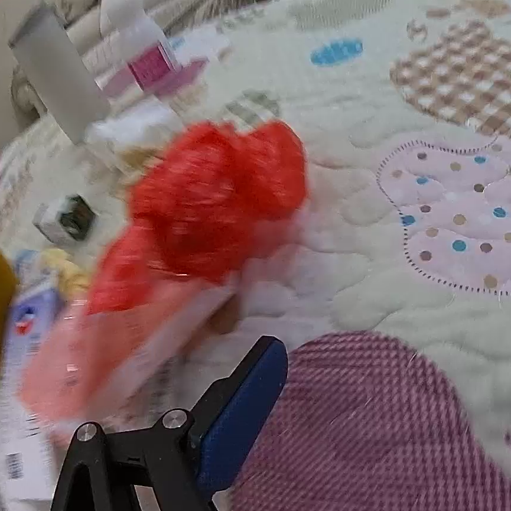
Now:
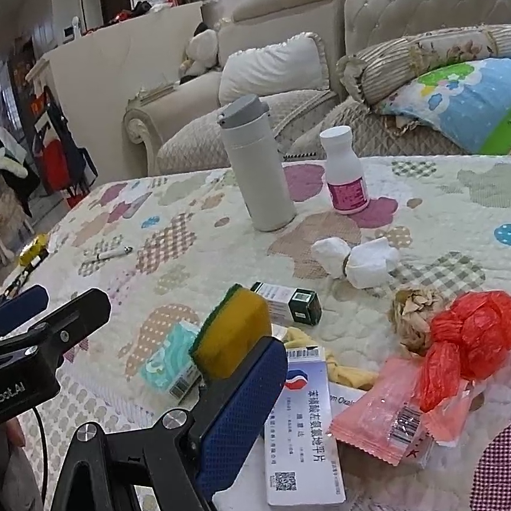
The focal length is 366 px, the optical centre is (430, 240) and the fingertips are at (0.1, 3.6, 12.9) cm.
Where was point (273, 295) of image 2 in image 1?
[47, 215]
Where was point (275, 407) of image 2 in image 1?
[8, 364]
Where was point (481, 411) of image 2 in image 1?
[238, 334]
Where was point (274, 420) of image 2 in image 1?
[7, 383]
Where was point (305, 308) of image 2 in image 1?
[71, 219]
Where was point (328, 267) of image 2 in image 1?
[104, 159]
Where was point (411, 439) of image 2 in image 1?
[77, 391]
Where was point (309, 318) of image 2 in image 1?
[78, 231]
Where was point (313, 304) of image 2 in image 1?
[78, 212]
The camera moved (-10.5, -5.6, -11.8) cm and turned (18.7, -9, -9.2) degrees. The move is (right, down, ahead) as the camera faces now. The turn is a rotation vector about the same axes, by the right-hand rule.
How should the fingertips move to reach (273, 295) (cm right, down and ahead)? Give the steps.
Same point in image 1: (47, 215)
Lens distortion: too large to triangulate
Depth ~ 32.3 cm
Right of the camera ~ -15.0 cm
Down from the camera ~ 5.3 cm
From the fingertips = (right, down, depth) - fingertips = (-15.0, 5.3, 32.3) - (0.1, 3.6, 12.9) = (-15.1, 1.7, 19.4) cm
Between the fingers? no
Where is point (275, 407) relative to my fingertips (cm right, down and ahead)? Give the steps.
Same point in image 1: (8, 364)
Lens distortion: too large to triangulate
Depth ~ 20.6 cm
Right of the camera ~ -10.2 cm
Down from the camera ~ 11.0 cm
From the fingertips = (right, down, depth) - fingertips = (-10.2, 11.0, 20.6) - (0.1, 3.6, 12.9) = (-10.3, 7.4, 7.7) cm
Between the fingers? no
